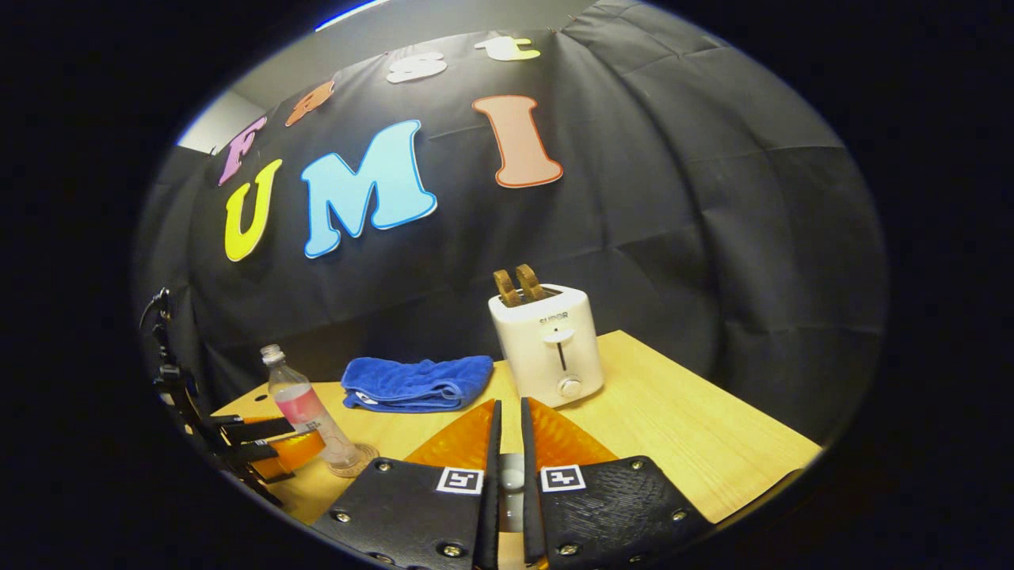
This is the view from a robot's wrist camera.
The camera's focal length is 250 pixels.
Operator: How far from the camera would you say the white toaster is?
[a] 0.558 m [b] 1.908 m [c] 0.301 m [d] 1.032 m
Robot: c
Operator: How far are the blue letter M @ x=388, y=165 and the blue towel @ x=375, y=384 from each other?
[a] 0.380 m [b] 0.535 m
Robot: b
